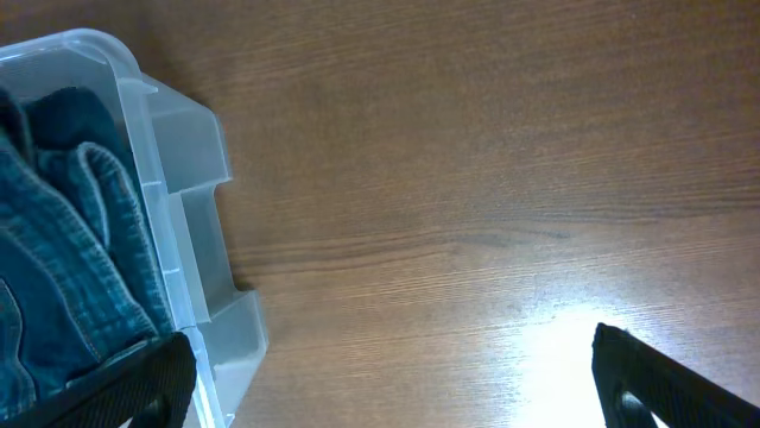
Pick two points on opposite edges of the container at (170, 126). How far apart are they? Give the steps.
True span ≈ 27.6 cm
Edge pixels: (67, 31), (260, 359)
Span in the image = √((260 - 67)² + (359 - 31)²) = 381 px
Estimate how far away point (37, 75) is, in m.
0.220
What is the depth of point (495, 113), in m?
0.328
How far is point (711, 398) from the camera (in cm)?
6.2
